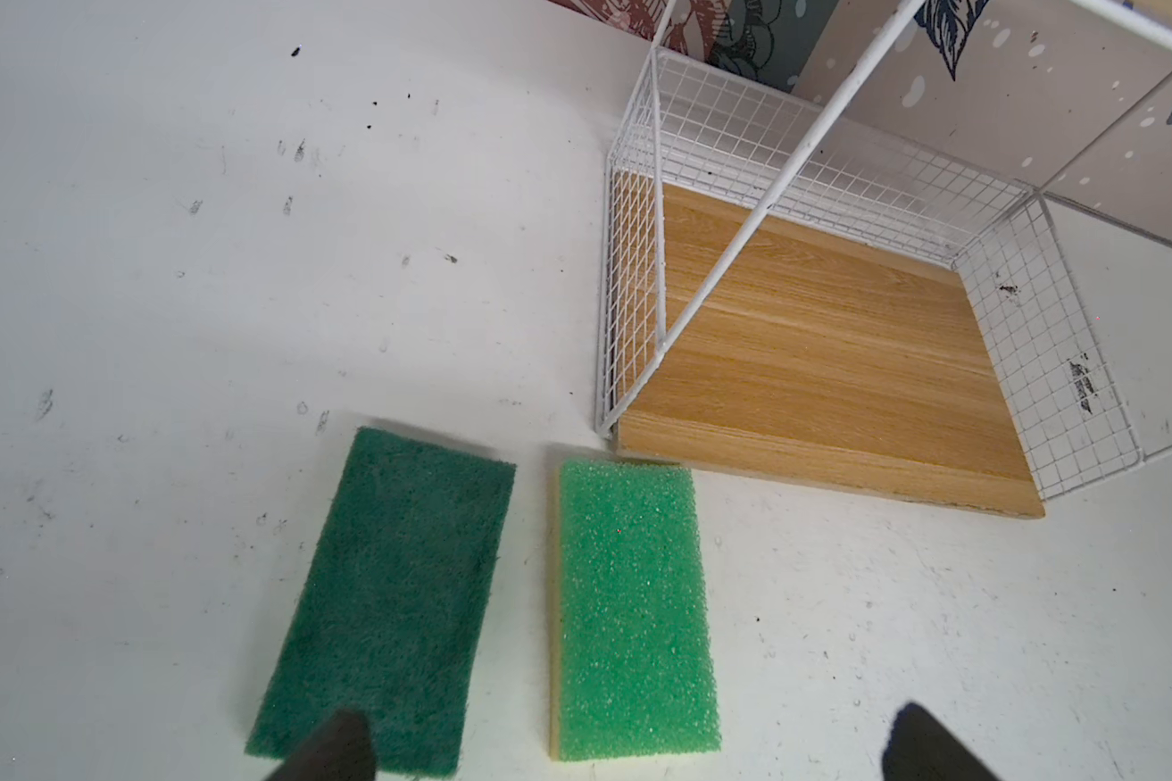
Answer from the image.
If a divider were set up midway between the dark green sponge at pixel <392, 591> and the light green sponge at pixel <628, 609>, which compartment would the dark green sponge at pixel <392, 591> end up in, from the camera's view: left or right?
left

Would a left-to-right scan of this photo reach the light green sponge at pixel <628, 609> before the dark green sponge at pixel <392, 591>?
no

